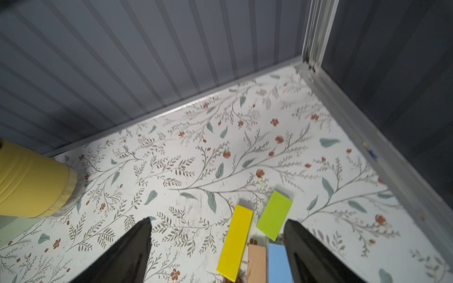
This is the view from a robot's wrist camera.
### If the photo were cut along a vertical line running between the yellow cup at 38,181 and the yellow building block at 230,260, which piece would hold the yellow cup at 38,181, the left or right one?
left

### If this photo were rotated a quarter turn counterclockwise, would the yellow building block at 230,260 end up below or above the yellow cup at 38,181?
above

